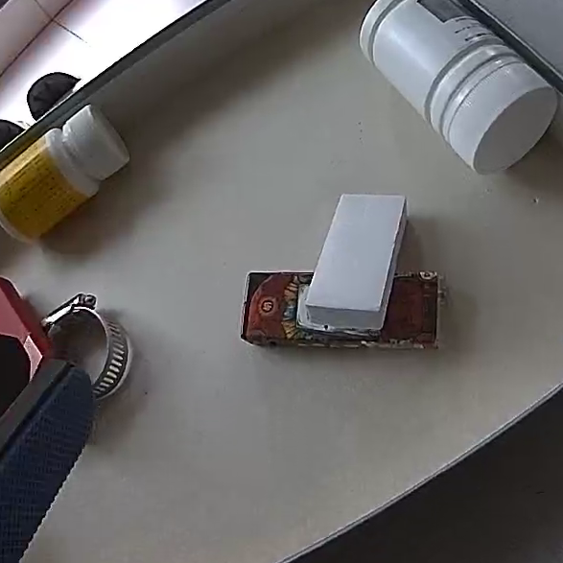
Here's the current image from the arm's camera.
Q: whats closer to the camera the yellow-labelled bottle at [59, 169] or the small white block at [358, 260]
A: The nearer one is the small white block.
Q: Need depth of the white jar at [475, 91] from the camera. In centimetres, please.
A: 18.0 cm, roughly.
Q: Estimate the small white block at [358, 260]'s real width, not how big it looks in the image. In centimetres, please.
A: Best guess: 2.4 cm.
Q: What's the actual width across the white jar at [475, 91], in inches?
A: Something like 1.4 in.
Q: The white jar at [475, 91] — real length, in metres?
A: Estimated 0.075 m.
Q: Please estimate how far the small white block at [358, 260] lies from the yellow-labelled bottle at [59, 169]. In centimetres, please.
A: Looks like 13.4 cm.
